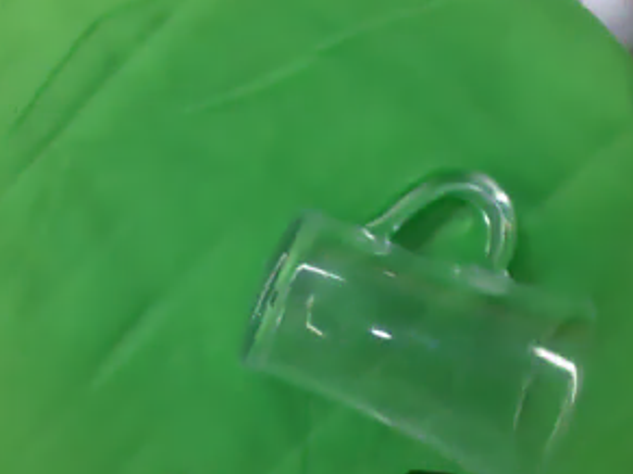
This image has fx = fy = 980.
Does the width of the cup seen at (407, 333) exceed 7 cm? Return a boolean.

True

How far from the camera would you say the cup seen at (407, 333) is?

18.0 in

